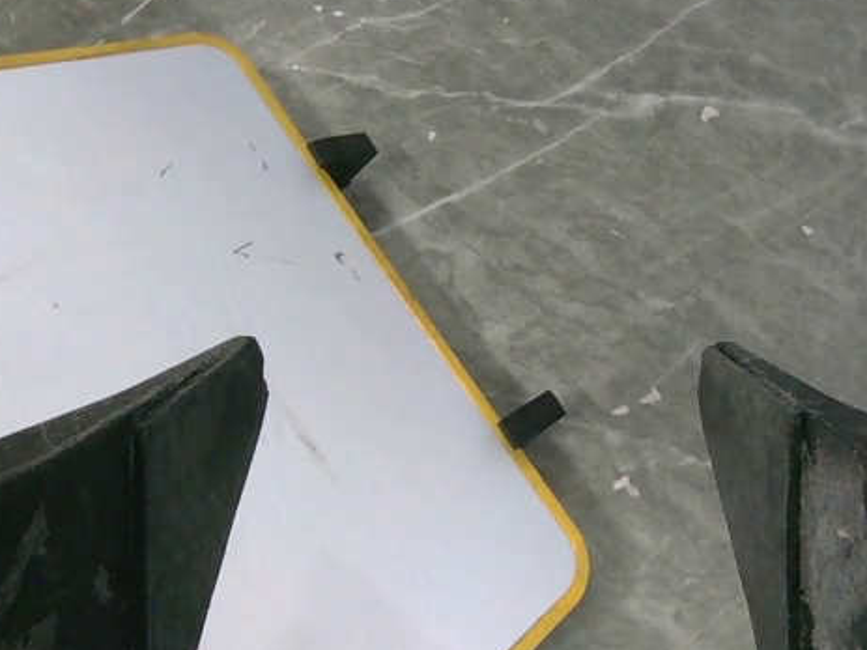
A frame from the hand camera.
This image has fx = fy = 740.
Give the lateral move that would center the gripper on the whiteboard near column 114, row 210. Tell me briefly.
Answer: 14.6 centimetres left or so.
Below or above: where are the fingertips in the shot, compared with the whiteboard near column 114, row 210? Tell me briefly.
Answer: In the shot, the fingertips are below the whiteboard near column 114, row 210.
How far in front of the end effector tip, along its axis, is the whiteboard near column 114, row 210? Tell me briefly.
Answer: Estimated 10.8 centimetres.
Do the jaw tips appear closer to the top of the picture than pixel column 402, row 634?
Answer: Yes.
